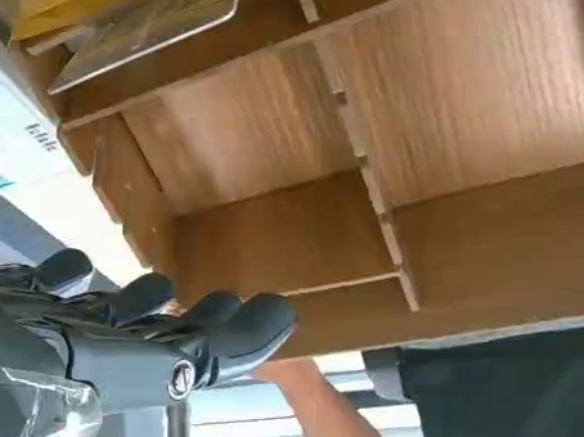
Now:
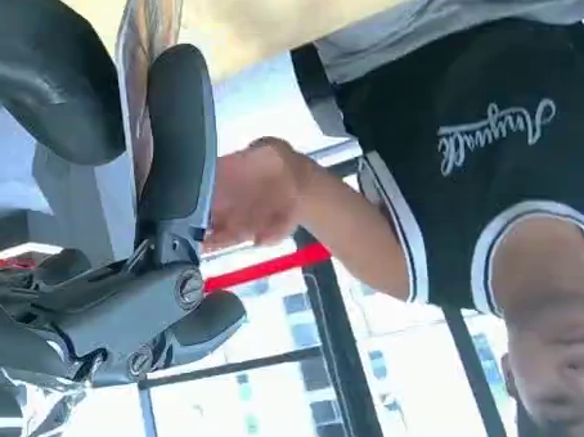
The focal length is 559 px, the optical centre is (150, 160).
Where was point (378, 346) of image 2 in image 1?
out of view
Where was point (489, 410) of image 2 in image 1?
out of view
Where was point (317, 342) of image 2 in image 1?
out of view
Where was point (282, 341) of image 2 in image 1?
out of view
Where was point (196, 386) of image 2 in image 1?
out of view
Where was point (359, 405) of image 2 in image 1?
out of view
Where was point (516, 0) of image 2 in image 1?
out of view
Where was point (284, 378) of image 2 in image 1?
out of view
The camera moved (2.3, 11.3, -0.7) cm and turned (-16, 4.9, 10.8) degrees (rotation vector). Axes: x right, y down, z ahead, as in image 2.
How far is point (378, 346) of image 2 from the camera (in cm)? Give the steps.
In image 1: out of view, so can't triangulate
Estimated depth ≈ 349.2 cm
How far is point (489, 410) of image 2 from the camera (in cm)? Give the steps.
In image 1: out of view, so can't triangulate
Estimated depth ≈ 308.8 cm
